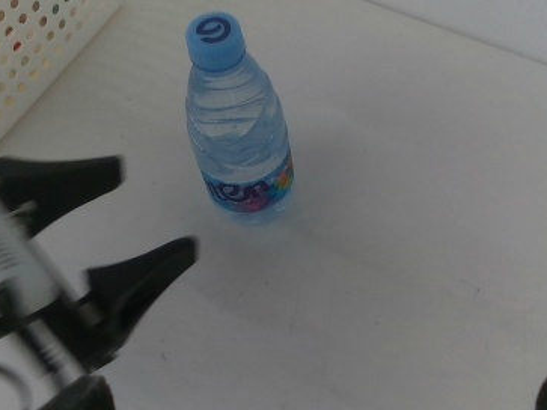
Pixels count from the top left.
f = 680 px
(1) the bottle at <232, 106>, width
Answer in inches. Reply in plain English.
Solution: From the image, the width of the bottle at <232, 106> is estimated at 2.4in.
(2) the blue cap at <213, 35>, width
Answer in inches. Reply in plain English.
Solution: From the image, the width of the blue cap at <213, 35> is estimated at 1.2in.
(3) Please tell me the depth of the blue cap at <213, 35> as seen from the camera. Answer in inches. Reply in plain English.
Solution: The camera is separated from the blue cap at <213, 35> by 15.0in.
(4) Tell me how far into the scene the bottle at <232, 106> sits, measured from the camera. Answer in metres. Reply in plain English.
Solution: The depth of the bottle at <232, 106> is 0.412m.
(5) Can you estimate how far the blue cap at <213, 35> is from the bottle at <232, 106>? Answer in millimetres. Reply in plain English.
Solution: The estimated distance from the blue cap at <213, 35> to the bottle at <232, 106> is 46mm.
